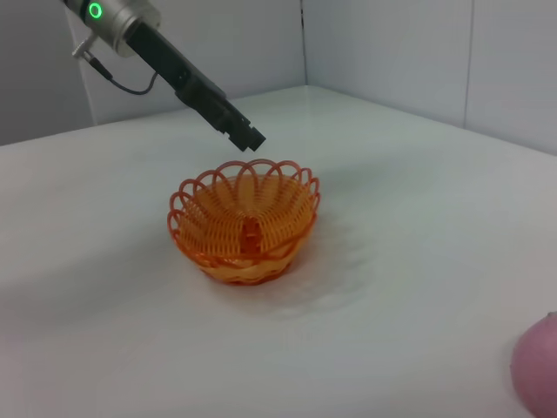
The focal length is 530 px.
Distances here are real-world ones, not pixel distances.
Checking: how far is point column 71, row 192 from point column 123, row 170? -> ~3.0 in.
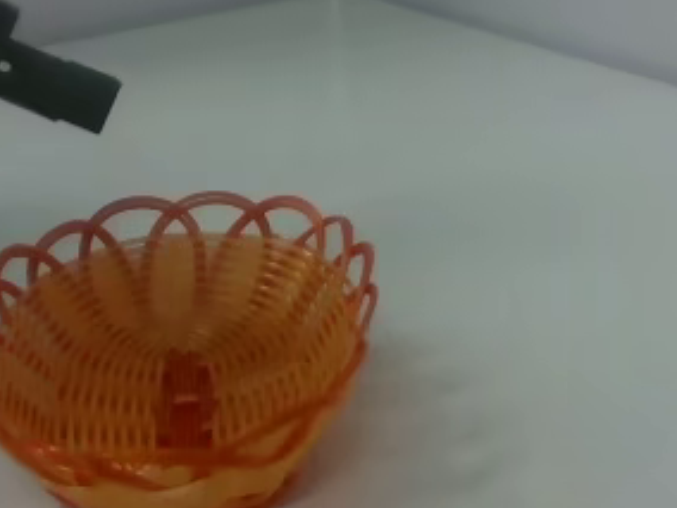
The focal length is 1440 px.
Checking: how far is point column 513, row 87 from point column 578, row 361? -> ~13.4 in.
